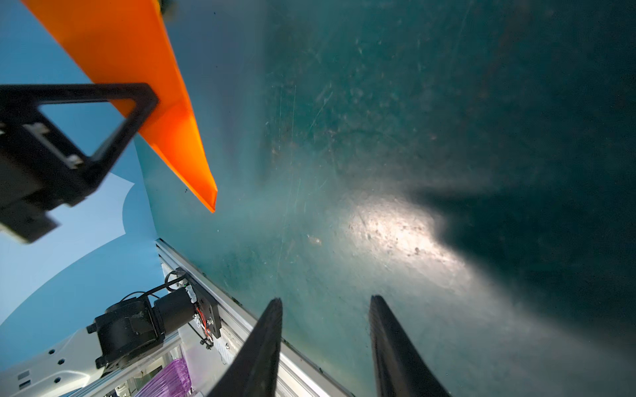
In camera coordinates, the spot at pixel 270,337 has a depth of 75 mm.
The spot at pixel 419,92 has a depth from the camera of 104 mm.
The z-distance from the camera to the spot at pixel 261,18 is 164 mm.
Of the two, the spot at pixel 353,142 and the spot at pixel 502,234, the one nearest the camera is the spot at pixel 502,234.
